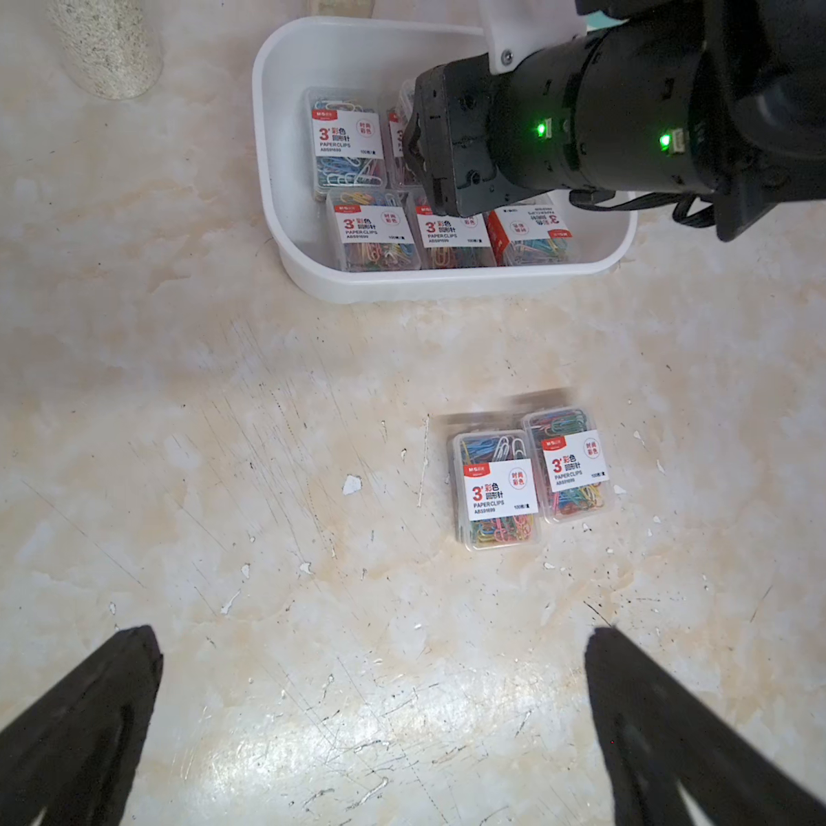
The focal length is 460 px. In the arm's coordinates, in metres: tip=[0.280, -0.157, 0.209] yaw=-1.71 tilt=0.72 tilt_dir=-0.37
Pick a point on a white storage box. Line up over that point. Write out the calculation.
White storage box: pixel (322, 49)
Where the gripper would land: (298, 563)
Offset right in the picture ~ 0.005 m
Offset up in the picture ~ 0.297 m
Picture right, in the arm's axes = (cos(yaw), sin(yaw)) = (cos(-1.71), sin(-1.71)) = (-0.139, -0.990)
Picture up, in the arm's axes = (-sin(yaw), cos(yaw)) = (0.990, -0.139)
Move = offset right * picture right + offset up * picture up = 0.005 * (-0.139, -0.990) + 0.297 * (0.990, -0.139) = (0.293, -0.046) m
Goal = tip + move = (0.280, -0.157) + (0.293, -0.046) = (0.573, -0.203) m
Length of the move = sqrt(0.293**2 + (-0.046)**2) = 0.297 m
Lined up before the move (within 0.02 m)? 0.297 >= 0.02, so no
